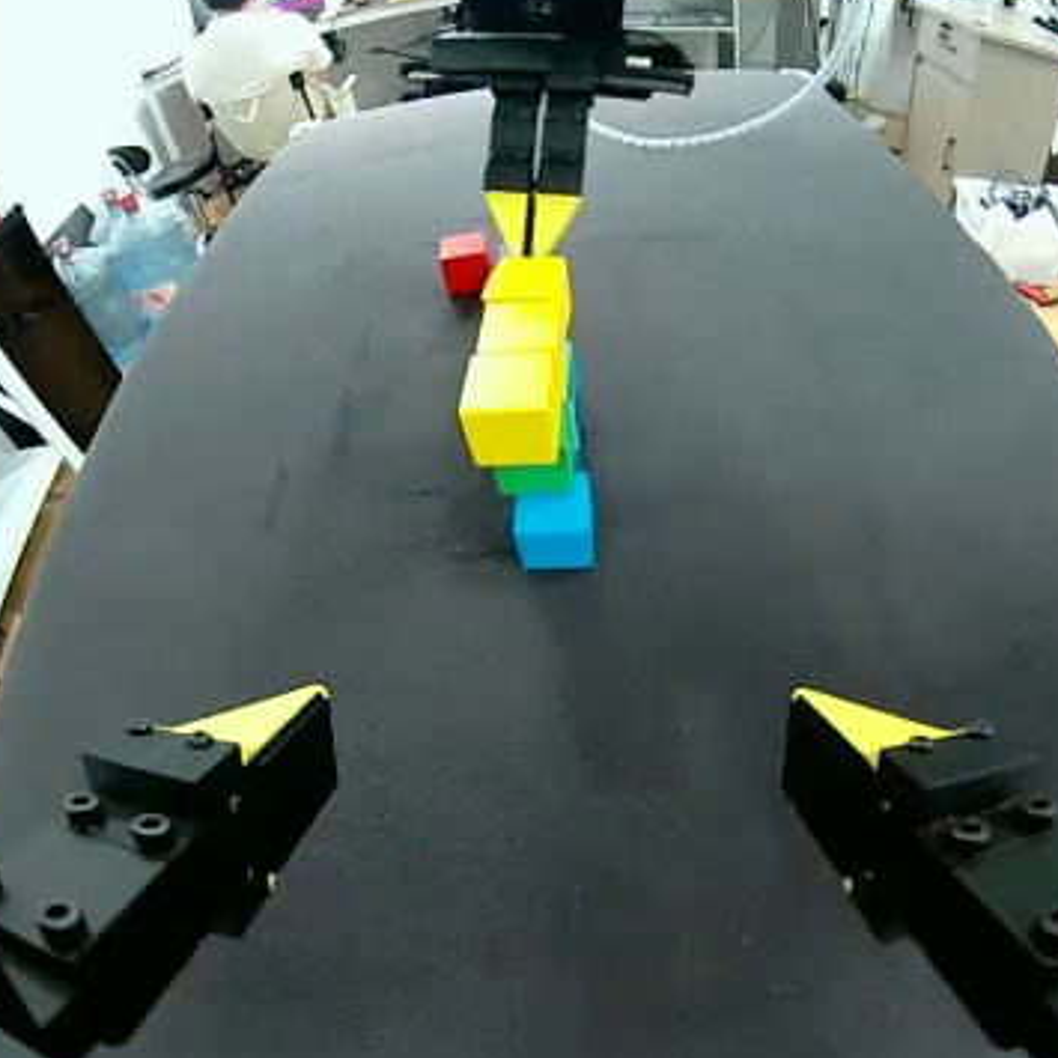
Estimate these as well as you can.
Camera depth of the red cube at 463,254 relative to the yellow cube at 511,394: farther.
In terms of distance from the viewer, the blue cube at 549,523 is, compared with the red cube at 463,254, closer.
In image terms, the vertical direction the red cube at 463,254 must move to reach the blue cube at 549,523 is down.
